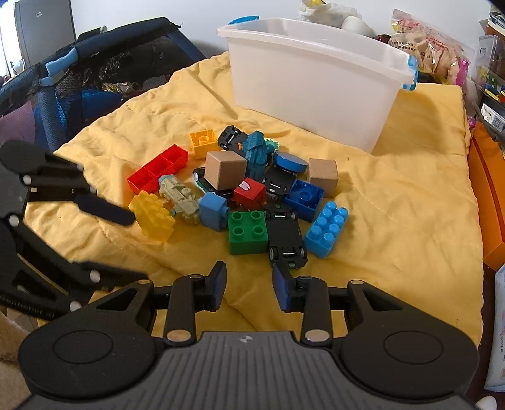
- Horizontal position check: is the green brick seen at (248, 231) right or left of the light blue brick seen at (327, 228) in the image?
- left
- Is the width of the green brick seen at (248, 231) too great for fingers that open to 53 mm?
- no
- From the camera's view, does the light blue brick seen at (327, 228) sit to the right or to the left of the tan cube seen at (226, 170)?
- right
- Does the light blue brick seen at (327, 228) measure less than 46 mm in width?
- yes
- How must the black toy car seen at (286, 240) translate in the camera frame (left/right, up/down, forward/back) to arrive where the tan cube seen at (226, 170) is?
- 49 mm left / 59 mm up / 21 mm forward
